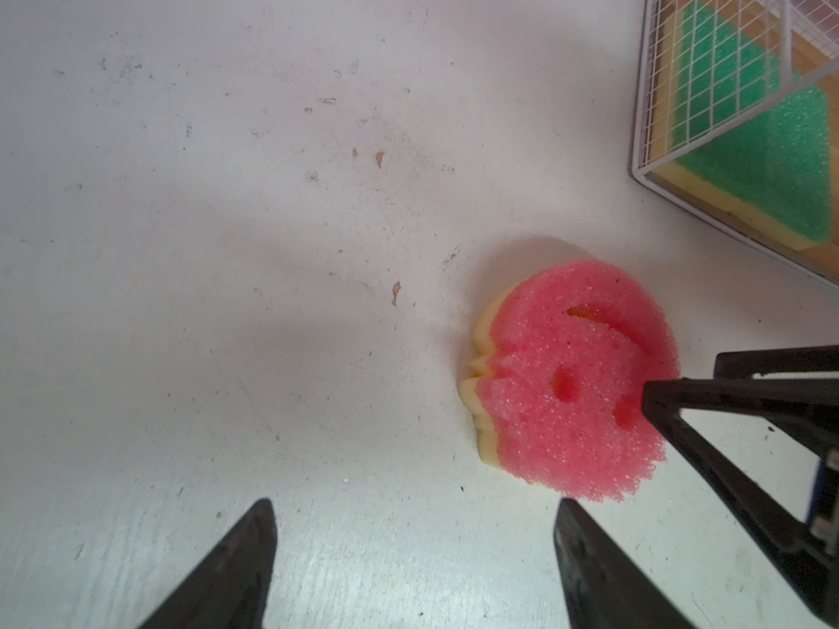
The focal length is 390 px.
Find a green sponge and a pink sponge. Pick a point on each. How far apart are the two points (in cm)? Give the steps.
Green sponge: at (767, 162), depth ≈ 24.8 cm
Pink sponge: at (572, 340), depth ≈ 17.8 cm
Offset across the image ≈ 18.1 cm
Depth offset = 24.8 − 17.8 = 7.0 cm
Total distance = √(offset across the image² + depth offset²) = √(18.1² + 7.0²) = 19.4 cm
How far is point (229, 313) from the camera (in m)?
0.162
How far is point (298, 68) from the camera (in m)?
0.188
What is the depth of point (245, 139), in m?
0.175
